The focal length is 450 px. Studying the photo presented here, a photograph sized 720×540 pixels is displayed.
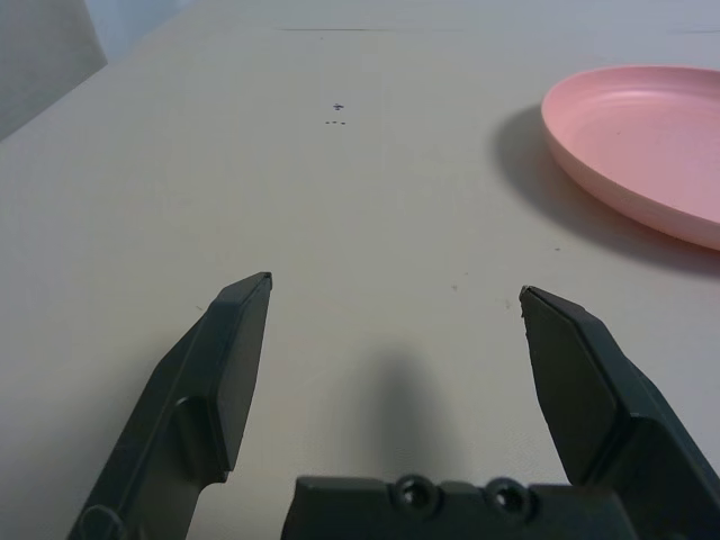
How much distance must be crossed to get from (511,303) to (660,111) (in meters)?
0.211

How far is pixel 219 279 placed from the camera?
212mm

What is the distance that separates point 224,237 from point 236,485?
5.03 inches

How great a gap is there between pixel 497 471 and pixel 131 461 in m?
0.118

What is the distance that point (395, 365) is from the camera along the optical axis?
0.576 ft

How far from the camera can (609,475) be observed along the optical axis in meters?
0.084

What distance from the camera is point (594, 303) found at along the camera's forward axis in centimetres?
19.4

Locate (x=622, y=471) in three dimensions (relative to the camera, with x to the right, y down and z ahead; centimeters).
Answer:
(4.9, 3.7, 8.2)

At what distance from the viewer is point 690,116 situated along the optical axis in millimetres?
292

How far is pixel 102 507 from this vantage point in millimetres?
61

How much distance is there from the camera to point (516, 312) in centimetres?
19.1

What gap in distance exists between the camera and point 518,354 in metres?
0.176

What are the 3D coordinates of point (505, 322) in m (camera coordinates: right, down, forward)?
(0.062, 0.021, 0.188)

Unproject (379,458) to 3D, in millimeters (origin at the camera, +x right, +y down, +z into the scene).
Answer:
(7, 63, 151)

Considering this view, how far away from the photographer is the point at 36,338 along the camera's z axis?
192 mm
